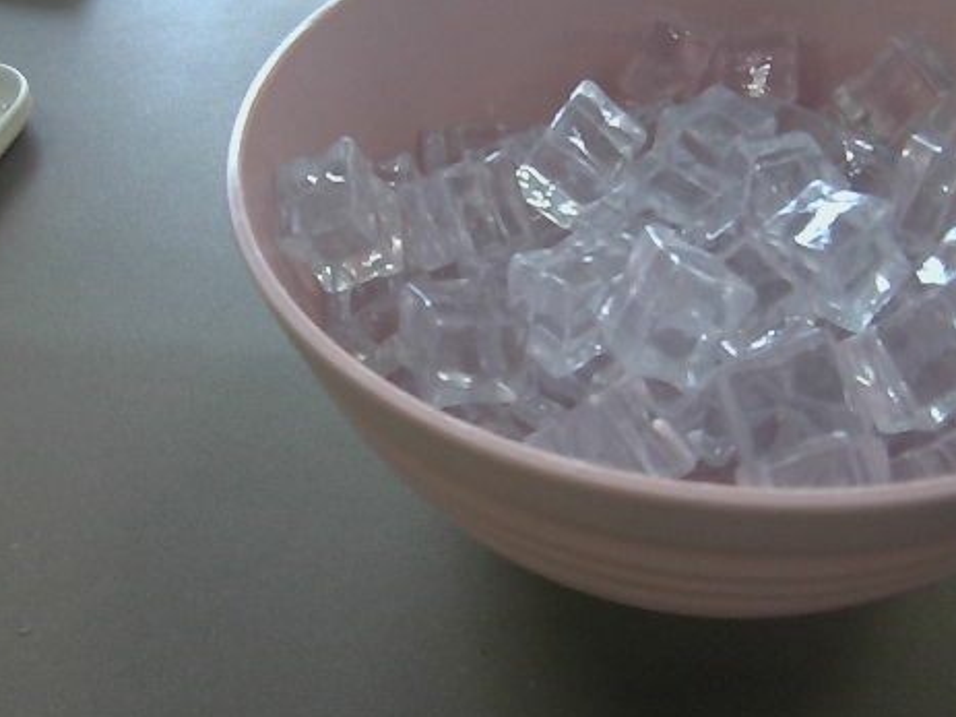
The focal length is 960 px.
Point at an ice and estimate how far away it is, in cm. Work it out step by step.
Pixel: (337, 211)
Edges: (317, 158), (359, 283)
Size in pixels = √((359 - 317)² + (283 - 158)²) = 132 px
Real size ≈ 2.9 cm
Distance from the camera = focal length × real size / size in pixels = 960 × 2.9 / 132 = 21.1 cm
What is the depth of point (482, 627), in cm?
22.6
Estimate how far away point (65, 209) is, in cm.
34.6
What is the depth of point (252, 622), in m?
0.231
